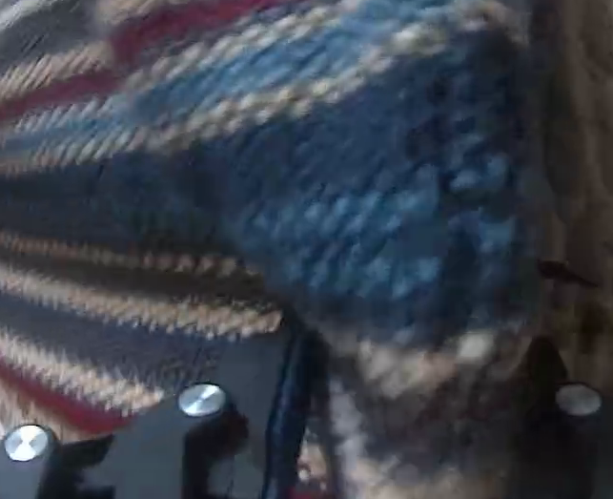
Q1. Is the spot at (194, 149) nearer the camera than the spot at (432, 212), or is it the reverse?
A1. Looks like the spot at (432, 212).

Q2. For this image, determine the depth of the spot at (73, 479). Measure in cm.
A2. It's about 7.5 cm away.

Q3. Check whether the distance from the camera to the spot at (206, 153) is below 6 cm.
A3. Nope.

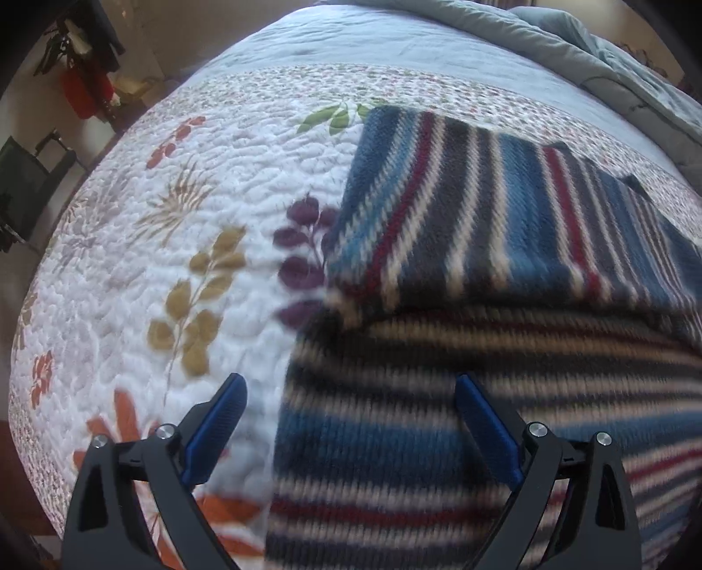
Q4. Is the spot at (568, 338) nearer the camera than the spot at (478, 497), or is it the reverse?
A4. Looks like the spot at (478, 497).

Q5. For this image, determine the depth of the spot at (436, 493). Measure in cm.
A5. It's about 9.3 cm away.

Q6. Check whether the distance from the camera to the spot at (396, 124) is below 30 cm.
A6. Yep.

